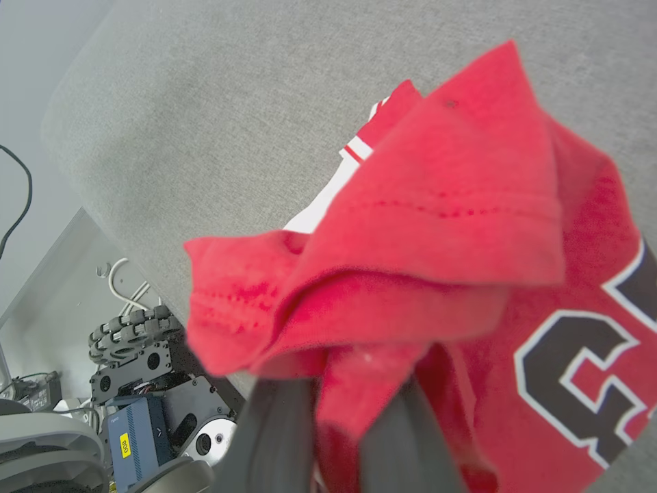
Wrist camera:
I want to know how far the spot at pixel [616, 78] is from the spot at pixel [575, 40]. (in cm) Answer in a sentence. Taking depth into account, the spot at pixel [616, 78] and the spot at pixel [575, 40] are 3.8 centimeters apart.
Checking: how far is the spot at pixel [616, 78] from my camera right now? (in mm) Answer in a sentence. Looking through the camera, the spot at pixel [616, 78] is about 187 millimeters away.
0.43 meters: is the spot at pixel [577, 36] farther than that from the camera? No
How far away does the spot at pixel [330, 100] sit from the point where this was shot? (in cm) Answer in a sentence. The depth of the spot at pixel [330, 100] is 25.8 centimeters.
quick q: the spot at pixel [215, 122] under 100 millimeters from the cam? No
